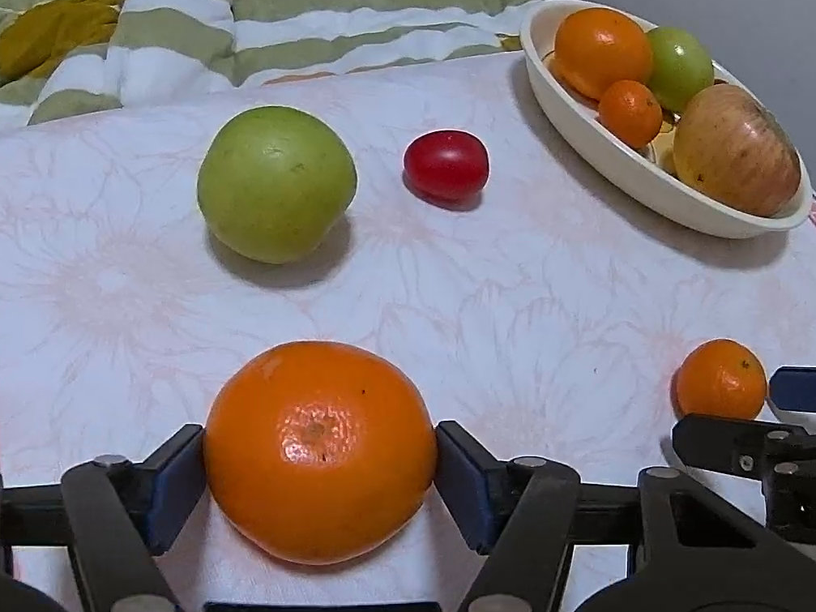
If the green apple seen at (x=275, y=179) were dragged vertically to the bottom of the photo, would the bottom-right quarter contain it?
Answer:
No
Would nudging the camera rightward bring the green apple closer to the middle of the view?
Answer:
No
Measuring in pixels up from the bottom edge of the photo, is the big orange seen at (x=321, y=442) at a greater height than the green apple?
Answer:
No
